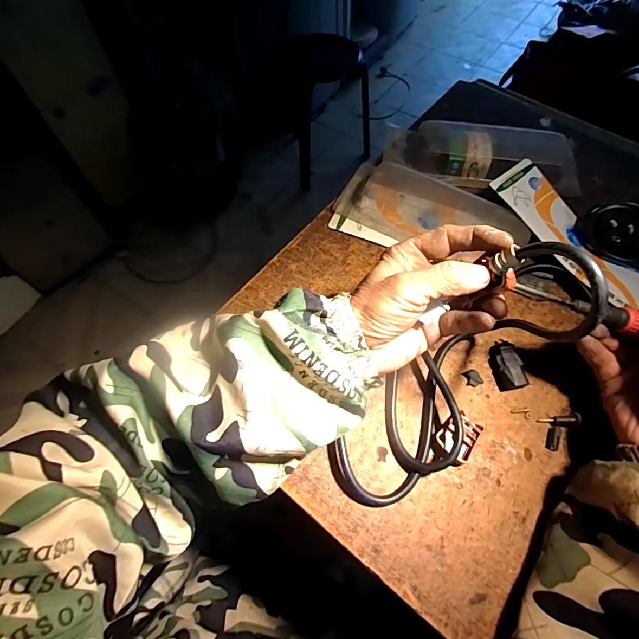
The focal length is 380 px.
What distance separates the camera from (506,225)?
39.0cm

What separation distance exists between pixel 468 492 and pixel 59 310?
1441mm

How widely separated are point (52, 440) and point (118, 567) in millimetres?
92

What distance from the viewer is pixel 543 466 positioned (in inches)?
12.57

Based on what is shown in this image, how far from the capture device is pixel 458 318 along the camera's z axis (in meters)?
0.278

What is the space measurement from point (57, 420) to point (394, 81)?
2.258 metres

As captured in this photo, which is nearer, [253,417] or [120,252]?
[253,417]

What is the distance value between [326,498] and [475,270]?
21.4cm

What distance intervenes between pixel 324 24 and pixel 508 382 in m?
1.800

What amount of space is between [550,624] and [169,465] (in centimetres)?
27.9

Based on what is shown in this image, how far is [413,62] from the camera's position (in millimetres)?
2035

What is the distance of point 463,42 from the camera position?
2083 millimetres

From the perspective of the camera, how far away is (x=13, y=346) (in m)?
1.309

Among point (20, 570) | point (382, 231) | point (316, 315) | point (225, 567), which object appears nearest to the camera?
point (20, 570)

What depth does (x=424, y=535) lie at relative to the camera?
0.980 ft

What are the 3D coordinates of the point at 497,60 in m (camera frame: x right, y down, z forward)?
(1.010, -1.460, 2.055)

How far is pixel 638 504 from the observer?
234 mm

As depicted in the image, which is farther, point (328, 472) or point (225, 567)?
point (225, 567)

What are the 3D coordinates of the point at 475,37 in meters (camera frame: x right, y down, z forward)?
(0.924, -1.668, 2.154)

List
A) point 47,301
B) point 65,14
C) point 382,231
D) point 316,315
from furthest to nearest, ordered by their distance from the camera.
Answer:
point 47,301, point 65,14, point 382,231, point 316,315

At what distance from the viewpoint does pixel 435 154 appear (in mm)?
449

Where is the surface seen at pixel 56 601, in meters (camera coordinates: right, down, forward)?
(-0.135, 0.145, 0.201)

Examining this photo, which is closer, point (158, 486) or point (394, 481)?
point (158, 486)
